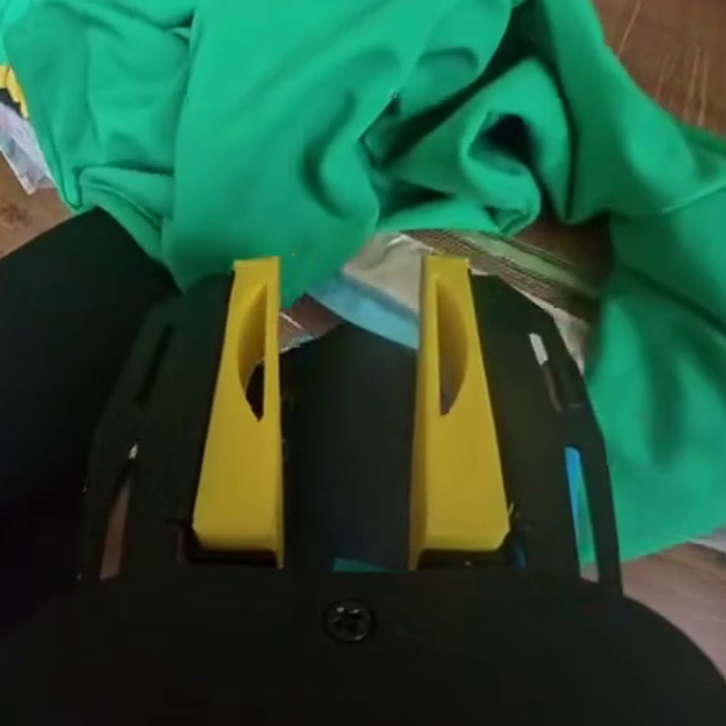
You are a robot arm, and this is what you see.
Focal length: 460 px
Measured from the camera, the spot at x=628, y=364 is 7 in away.
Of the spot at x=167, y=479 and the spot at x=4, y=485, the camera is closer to the spot at x=167, y=479.
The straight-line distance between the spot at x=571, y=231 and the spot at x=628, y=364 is 3 in.
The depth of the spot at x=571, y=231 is 9 in.
